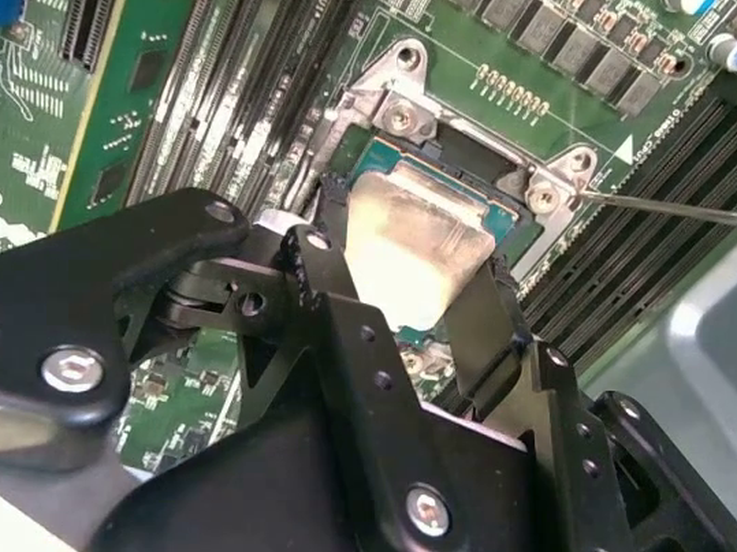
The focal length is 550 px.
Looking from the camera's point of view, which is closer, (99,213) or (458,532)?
(458,532)

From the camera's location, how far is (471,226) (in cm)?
14.4

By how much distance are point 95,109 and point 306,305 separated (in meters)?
0.058

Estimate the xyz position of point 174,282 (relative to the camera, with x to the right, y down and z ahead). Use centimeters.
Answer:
(-3.5, 0.1, 9.8)

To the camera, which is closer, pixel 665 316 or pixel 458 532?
pixel 458 532

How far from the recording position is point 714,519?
0.090 meters

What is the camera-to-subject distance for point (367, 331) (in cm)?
8.8

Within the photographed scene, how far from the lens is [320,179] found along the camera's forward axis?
139 millimetres

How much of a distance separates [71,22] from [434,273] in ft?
0.344

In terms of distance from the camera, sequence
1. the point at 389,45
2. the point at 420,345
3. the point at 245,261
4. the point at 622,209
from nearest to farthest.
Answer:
the point at 245,261 < the point at 389,45 < the point at 622,209 < the point at 420,345

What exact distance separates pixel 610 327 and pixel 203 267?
0.141m

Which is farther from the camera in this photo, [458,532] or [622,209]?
[622,209]

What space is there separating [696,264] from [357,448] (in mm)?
148

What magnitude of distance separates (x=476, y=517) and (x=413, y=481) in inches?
0.59

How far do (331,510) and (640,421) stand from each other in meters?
0.076

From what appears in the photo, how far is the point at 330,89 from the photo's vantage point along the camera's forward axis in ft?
0.446

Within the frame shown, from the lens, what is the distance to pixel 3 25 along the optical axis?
126mm

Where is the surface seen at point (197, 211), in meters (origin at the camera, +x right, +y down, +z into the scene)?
(-0.032, -0.012, 0.102)

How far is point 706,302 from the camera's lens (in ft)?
0.566

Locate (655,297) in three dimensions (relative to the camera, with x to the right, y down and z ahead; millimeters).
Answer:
(94, 7, 175)

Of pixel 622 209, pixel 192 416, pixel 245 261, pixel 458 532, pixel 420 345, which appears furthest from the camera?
pixel 192 416

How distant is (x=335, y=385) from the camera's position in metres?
0.077

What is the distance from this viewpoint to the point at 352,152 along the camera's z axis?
5.71 inches
